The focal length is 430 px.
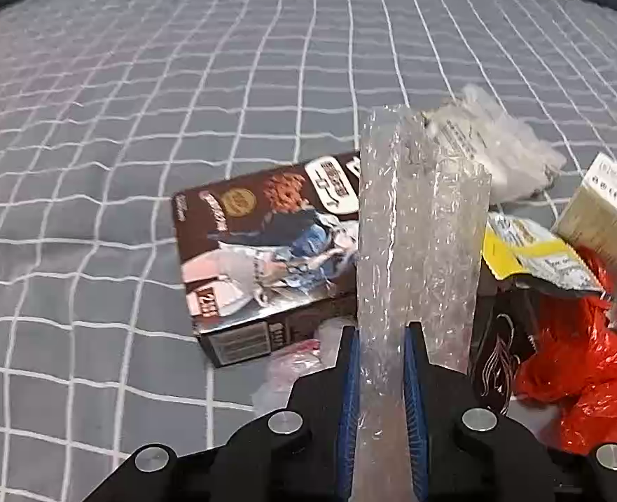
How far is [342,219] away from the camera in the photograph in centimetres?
22.6

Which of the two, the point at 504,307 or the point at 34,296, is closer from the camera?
the point at 504,307

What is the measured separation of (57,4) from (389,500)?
86.9 cm

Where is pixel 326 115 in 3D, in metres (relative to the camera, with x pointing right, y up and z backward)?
(0.013, 0.117, -0.361)

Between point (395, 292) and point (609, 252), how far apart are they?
20.1 centimetres

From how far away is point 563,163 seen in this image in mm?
293

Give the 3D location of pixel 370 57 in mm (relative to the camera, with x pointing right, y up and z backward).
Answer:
(63, 211, -433)

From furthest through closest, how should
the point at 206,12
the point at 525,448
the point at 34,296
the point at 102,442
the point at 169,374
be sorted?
1. the point at 206,12
2. the point at 34,296
3. the point at 169,374
4. the point at 102,442
5. the point at 525,448

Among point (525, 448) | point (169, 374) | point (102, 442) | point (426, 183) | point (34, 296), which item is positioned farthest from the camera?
point (34, 296)

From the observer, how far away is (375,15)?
51.1 centimetres

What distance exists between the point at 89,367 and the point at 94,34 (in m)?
0.495

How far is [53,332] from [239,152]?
19.1 cm

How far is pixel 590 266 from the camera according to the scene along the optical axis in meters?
0.238

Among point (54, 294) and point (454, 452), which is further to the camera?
point (54, 294)

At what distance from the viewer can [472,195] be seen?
0.452 feet

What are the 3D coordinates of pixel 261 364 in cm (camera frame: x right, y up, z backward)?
(-2.7, -6.1, -23.0)

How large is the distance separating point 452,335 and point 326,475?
7.5 cm

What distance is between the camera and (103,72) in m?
0.425

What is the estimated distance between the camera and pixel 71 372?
21.7cm

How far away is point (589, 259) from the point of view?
24.0 centimetres

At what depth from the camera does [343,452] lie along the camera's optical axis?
2.86 inches

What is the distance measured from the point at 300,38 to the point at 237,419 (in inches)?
16.34
